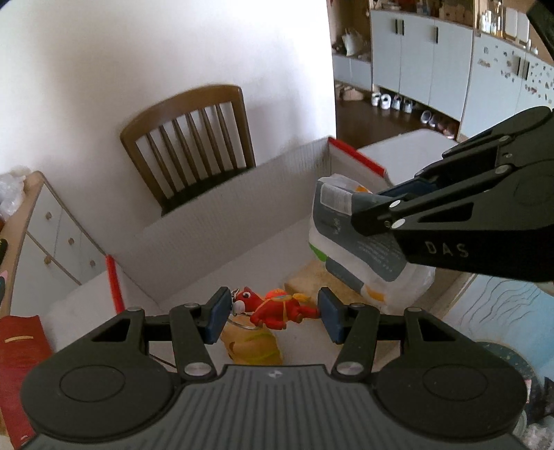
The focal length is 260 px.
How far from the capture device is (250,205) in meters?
0.28

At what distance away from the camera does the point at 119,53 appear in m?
0.57

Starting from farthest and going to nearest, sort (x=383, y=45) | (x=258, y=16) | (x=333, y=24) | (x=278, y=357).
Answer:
(x=333, y=24), (x=383, y=45), (x=258, y=16), (x=278, y=357)

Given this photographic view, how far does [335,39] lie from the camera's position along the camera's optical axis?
220.5 centimetres

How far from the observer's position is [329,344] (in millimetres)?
235

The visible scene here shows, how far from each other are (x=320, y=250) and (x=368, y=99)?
2.58m

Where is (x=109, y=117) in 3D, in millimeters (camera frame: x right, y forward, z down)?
(-556, 688, -386)

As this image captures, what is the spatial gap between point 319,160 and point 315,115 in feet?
3.21

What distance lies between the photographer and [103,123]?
68.7cm

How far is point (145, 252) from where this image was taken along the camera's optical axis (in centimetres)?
24.0

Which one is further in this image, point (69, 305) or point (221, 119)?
point (221, 119)

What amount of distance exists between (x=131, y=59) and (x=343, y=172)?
791 millimetres

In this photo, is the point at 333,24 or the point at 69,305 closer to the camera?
the point at 69,305

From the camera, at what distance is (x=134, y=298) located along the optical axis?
0.727 feet

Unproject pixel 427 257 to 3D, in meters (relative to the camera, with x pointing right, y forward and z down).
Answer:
(0.059, 0.087, 0.010)

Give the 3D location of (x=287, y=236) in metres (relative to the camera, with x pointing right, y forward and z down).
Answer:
(0.017, 0.332, 0.006)

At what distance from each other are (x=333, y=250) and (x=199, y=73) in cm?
85.3

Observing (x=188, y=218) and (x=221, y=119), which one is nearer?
(x=188, y=218)

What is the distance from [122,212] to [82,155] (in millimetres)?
299

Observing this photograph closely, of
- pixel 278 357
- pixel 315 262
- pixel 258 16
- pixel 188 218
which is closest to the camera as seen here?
pixel 278 357

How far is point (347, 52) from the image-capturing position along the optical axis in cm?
214.5

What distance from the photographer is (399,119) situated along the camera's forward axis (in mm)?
1975

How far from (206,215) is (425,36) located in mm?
2186
